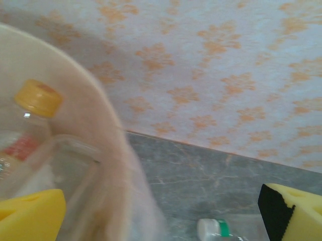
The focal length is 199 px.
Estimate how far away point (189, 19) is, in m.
0.242
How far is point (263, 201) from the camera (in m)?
0.090
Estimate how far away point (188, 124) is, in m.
0.441
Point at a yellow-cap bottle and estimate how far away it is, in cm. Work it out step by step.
Location: (37, 98)
Opposite edges: (30, 112), (47, 85)
Span in the image = sqrt((47 - 30)^2 + (112 - 85)^2) = 32 px
Physical span: about 2.5 cm
Distance = focal length * physical span / span in the image = 199 * 2.5 / 32 = 15.5 cm
